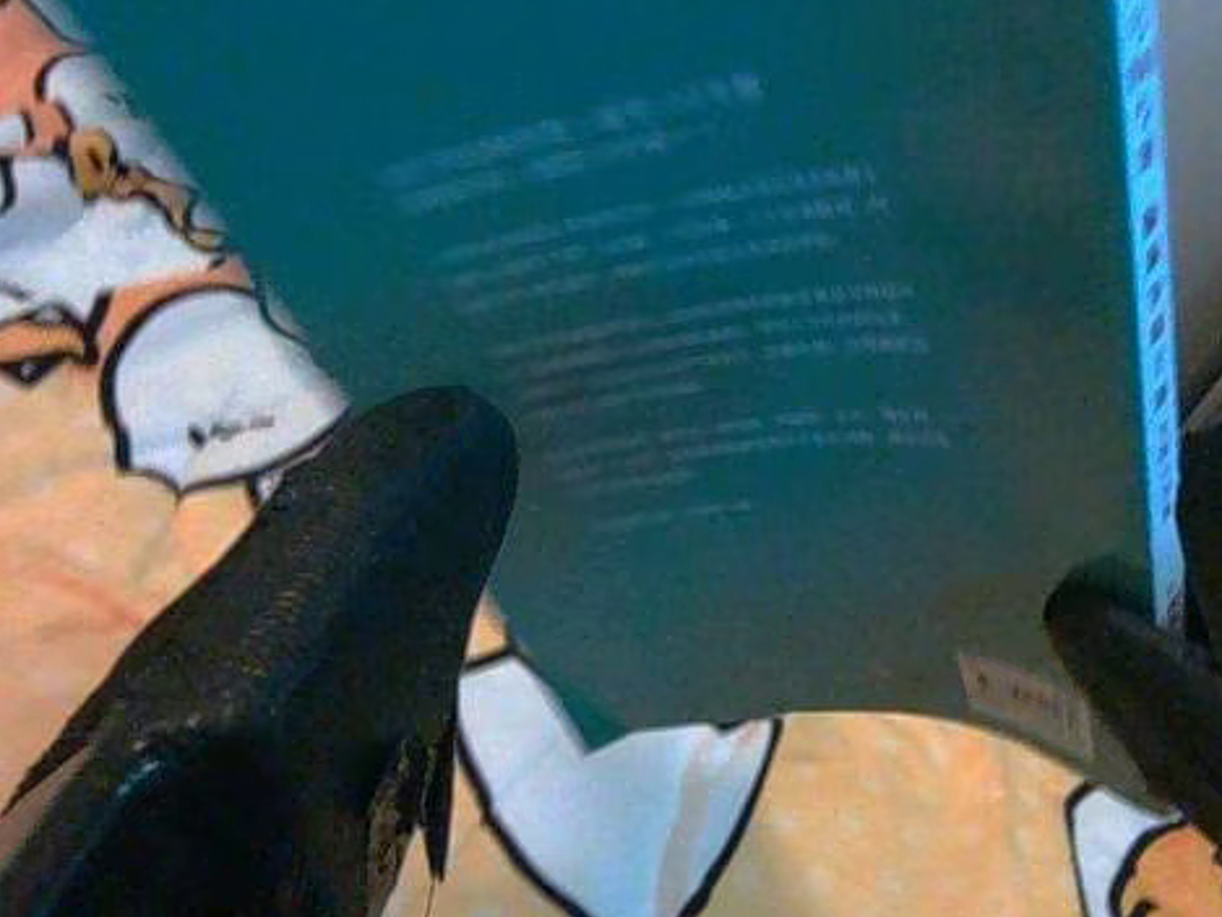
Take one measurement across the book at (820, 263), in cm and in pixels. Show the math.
Real size ≈ 12.8 cm
Endpoints: (259, 273), (1168, 258)
Apparent size = sqrt((1168 - 259)^2 + (273 - 258)^2) = 909 px
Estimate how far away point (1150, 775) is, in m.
0.175
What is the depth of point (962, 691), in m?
0.231
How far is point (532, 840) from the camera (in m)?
0.348
